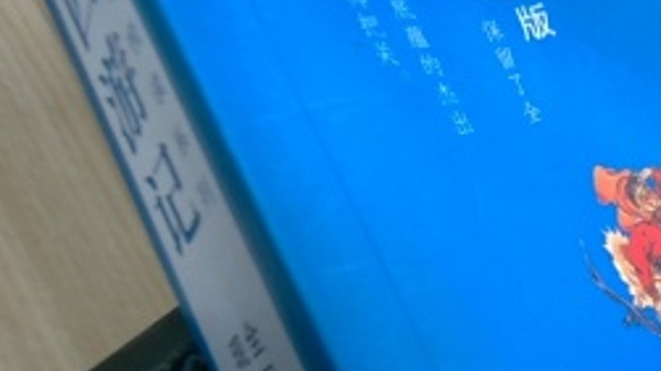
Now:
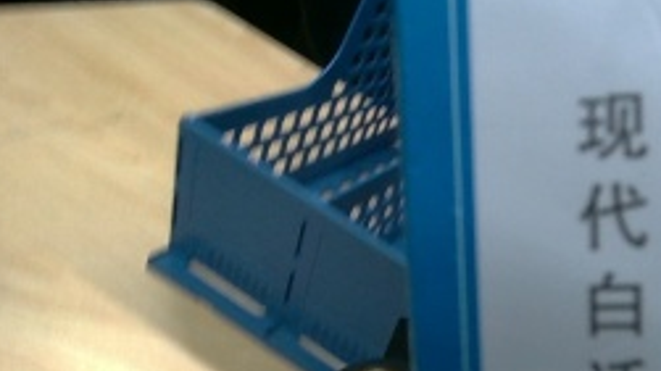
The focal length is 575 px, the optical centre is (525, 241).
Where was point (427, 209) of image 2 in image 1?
moved
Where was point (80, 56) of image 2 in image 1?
out of view
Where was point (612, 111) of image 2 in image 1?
moved
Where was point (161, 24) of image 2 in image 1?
out of view
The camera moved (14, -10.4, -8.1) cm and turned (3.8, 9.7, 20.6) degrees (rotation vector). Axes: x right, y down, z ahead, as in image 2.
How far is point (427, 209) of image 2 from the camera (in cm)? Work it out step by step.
Same point in image 1: it moved, so can't triangulate
Estimated depth ≈ 5.0 cm
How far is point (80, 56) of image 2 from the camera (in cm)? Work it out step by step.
Same point in image 1: out of view, so can't triangulate
Estimated depth ≈ 45.4 cm
